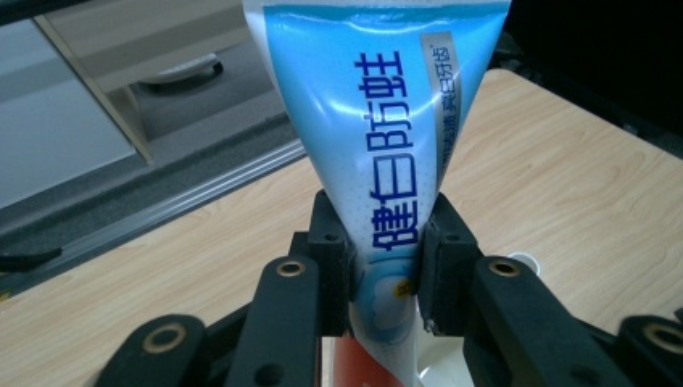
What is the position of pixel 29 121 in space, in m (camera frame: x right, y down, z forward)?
(-1.047, -0.241, 1.164)

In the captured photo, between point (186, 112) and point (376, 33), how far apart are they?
1.814 m

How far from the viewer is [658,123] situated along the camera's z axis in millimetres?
1168

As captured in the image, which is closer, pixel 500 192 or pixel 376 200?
pixel 376 200

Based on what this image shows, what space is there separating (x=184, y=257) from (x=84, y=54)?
3.754 feet

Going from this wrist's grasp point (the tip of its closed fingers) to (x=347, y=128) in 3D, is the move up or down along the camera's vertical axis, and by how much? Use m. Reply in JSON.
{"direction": "up", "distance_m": 0.022}

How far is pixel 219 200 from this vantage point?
44.9cm

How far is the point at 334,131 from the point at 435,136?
0.024m

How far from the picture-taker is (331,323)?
8.3 centimetres

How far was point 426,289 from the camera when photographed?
0.085m

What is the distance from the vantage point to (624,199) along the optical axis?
0.375 metres

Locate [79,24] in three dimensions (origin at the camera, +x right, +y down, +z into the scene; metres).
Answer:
(-0.832, -0.535, 1.100)

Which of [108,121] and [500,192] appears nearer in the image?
[500,192]

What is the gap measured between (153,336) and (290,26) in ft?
0.222

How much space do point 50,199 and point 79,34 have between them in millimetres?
642

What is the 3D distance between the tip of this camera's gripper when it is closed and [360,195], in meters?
0.032

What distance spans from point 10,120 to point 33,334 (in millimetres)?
1154

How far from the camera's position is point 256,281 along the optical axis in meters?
0.367

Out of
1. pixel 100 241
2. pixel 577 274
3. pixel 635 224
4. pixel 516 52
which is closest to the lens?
pixel 577 274

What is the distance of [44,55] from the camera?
1.079 meters

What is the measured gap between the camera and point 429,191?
0.084m

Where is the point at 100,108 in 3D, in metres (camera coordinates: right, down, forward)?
(-0.871, -0.306, 1.252)

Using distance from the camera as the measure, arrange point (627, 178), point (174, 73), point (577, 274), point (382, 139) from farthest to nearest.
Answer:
point (174, 73) → point (627, 178) → point (577, 274) → point (382, 139)

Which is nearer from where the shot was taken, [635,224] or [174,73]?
[635,224]

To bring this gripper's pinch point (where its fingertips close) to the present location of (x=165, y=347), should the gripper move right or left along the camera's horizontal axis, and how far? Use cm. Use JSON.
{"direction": "left", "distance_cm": 3.8}

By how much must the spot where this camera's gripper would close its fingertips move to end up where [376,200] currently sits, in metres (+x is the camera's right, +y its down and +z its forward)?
(-0.001, -0.006, -0.031)

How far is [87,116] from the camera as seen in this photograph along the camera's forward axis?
1242 millimetres
